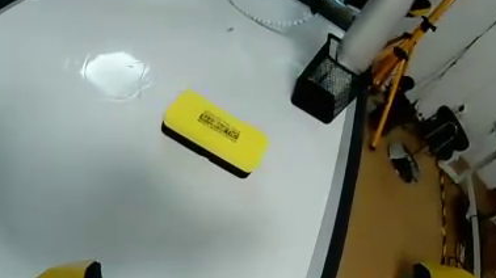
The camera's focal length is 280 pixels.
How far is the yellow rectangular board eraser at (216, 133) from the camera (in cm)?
28.8
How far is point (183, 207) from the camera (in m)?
0.249
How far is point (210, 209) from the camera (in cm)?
26.1
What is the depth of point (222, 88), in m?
0.356
